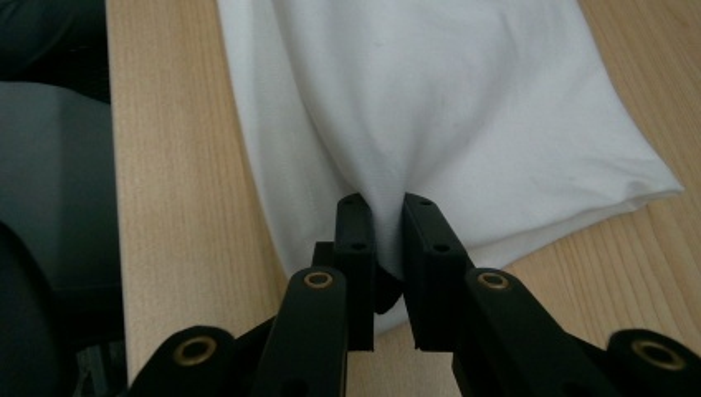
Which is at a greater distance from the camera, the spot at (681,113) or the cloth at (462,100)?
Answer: spot at (681,113)
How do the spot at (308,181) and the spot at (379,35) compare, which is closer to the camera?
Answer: spot at (308,181)
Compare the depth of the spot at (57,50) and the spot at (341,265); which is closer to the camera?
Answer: spot at (341,265)
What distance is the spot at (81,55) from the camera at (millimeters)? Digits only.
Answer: 300
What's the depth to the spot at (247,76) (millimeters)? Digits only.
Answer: 143
